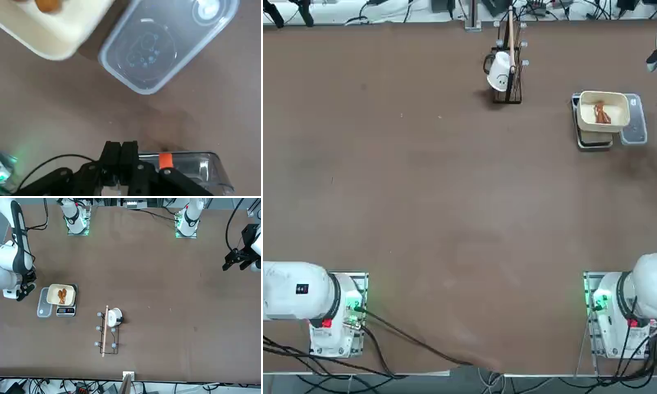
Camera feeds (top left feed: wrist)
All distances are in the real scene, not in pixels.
Query: Measure how far the spot at (x=9, y=120) and the spot at (x=251, y=96) are from each other. Round it.
Result: 50 centimetres
Query: Measure how far the spot at (x=198, y=82) and the spot at (x=80, y=98) are from each other. Round it.
Result: 22 centimetres
Query: Measure how far the spot at (x=125, y=138) and the spot at (x=175, y=101) are from each other. Round it.
Result: 14 centimetres
Query: Work out how far the spot at (x=80, y=98) is from the camera's viewpoint. Round it.
Result: 30 centimetres
Query: At what distance from the camera does the spot at (x=198, y=82) appear? Round it.
Result: 26 centimetres
Query: Is the spot at (x=9, y=120) further back in the scene than the spot at (x=62, y=23)?
Result: yes
Query: what's the gap in depth from the spot at (x=251, y=96) to the spot at (x=125, y=138)
Round it.
Result: 9 centimetres
